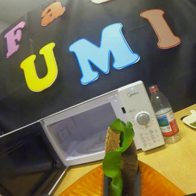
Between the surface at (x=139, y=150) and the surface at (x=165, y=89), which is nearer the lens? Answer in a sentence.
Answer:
That's the surface at (x=139, y=150).
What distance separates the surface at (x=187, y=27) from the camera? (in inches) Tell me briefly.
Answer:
Looks like 24.5 inches.
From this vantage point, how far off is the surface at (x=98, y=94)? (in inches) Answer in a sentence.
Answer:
I'd say 30.4 inches.
